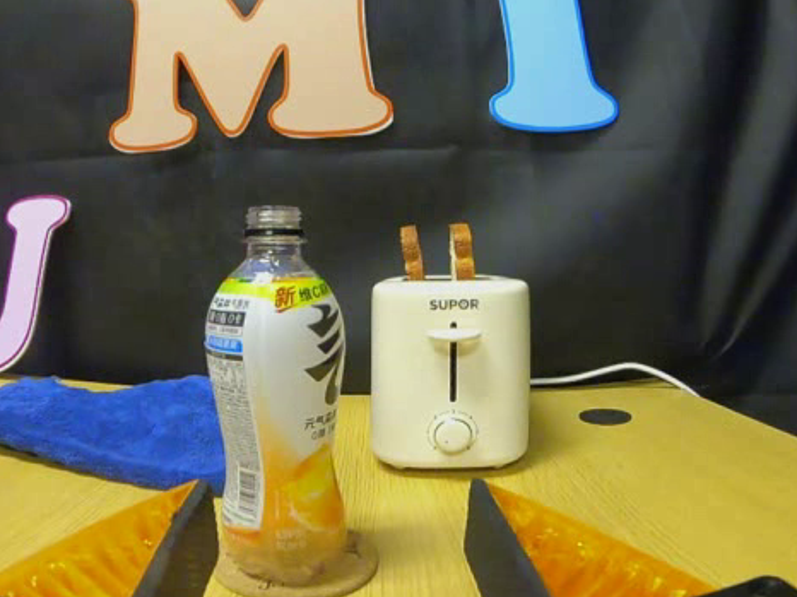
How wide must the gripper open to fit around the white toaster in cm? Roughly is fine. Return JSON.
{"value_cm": 12}
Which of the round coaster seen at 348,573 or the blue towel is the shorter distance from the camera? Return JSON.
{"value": "round coaster"}
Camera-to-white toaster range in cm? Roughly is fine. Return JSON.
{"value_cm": 40}
